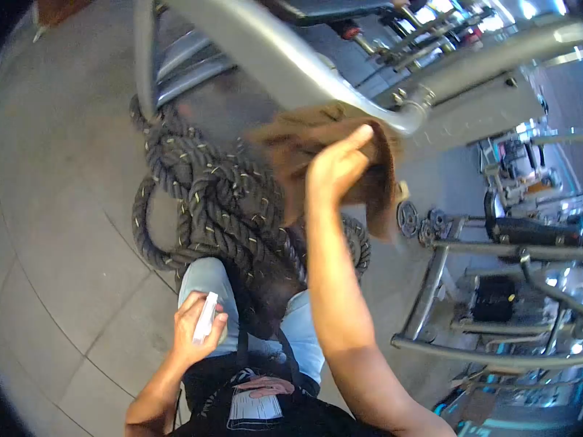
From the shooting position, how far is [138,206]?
619 millimetres

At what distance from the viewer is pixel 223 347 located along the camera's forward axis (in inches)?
17.52

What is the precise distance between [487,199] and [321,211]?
4.986 feet

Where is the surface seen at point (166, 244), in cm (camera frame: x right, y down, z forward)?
(-40.2, 8.3, 63.8)

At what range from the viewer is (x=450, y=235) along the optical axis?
1.386 m

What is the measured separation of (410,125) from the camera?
1.121ft

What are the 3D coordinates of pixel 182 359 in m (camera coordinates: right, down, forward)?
(-0.179, 0.226, 0.277)

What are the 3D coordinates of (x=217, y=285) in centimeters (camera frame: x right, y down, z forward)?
(-20.7, 18.6, 58.2)

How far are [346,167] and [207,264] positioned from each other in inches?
20.63

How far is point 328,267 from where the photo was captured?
0.298 meters

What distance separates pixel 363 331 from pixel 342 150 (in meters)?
0.251

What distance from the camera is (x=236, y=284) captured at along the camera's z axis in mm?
704

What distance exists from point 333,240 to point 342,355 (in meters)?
0.172

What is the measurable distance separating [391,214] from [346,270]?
101.7cm

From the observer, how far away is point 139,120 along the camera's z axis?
0.626m

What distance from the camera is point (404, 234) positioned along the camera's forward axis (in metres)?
1.201

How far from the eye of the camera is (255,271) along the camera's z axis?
29.04 inches
